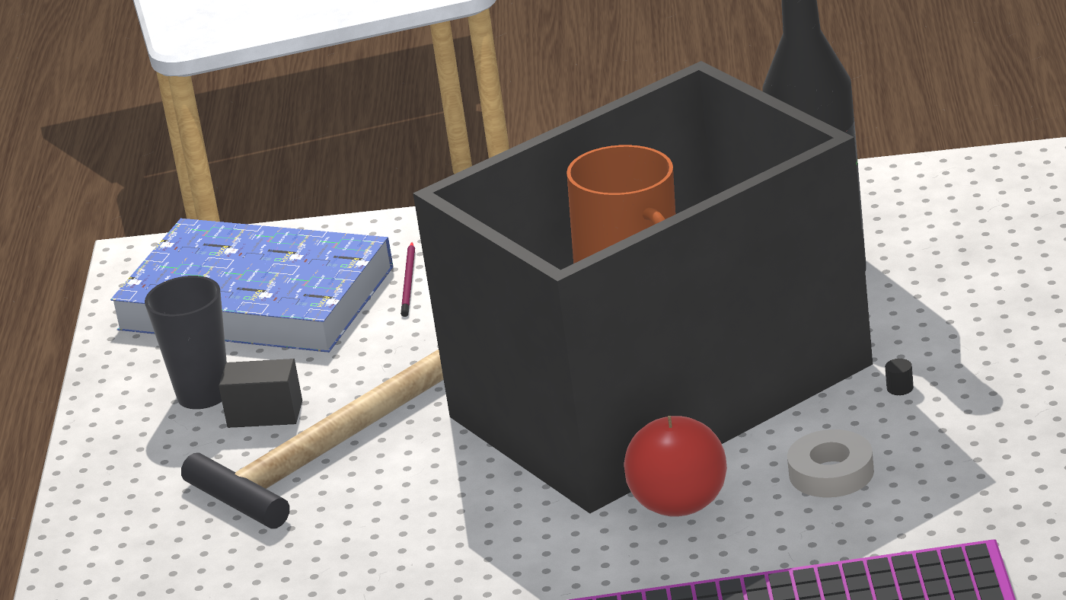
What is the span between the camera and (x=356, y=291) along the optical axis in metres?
2.943

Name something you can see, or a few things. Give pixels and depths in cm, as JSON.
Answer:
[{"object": "cap", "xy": [899, 377], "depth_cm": 271.8}]

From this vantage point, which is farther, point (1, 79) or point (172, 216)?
point (1, 79)

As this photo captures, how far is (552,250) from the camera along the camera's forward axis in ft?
9.078

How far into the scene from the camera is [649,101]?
2.770 meters

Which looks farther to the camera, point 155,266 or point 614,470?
point 155,266

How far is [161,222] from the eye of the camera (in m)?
4.616

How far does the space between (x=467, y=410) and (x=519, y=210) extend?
0.570ft

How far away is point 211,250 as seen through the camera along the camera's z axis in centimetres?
301.0

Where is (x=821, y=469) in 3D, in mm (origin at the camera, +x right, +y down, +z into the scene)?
(230, 135, 2617)

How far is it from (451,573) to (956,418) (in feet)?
1.439

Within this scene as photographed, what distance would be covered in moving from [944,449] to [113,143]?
240.8cm

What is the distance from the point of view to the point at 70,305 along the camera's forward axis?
4451 millimetres

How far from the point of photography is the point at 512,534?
8.619 ft

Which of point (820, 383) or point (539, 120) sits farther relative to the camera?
point (539, 120)

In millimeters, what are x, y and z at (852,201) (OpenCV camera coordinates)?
(261, -81, 2685)

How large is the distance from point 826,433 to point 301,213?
79.62 inches

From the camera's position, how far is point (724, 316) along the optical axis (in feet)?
8.681
